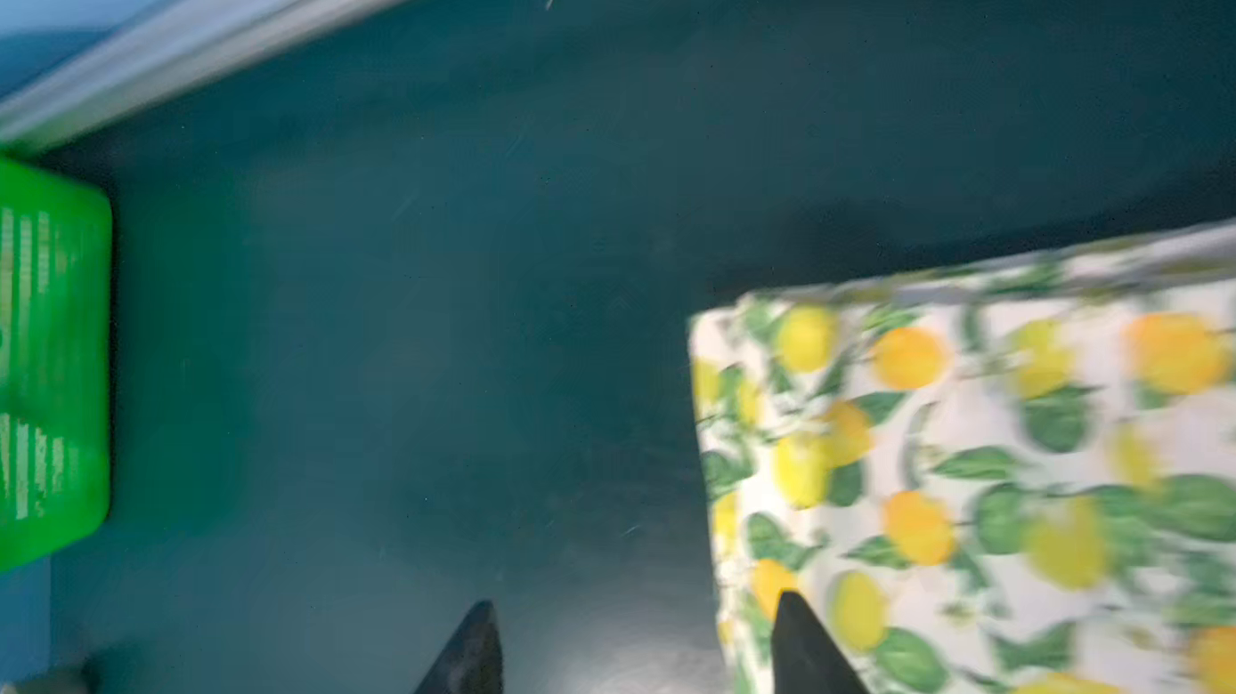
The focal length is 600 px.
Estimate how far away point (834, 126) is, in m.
0.244
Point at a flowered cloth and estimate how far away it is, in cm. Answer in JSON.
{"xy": [1097, 477], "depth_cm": 17.2}
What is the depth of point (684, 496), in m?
0.273
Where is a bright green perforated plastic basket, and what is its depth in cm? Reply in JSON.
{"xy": [5, 355], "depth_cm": 48.1}
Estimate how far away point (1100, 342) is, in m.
0.177
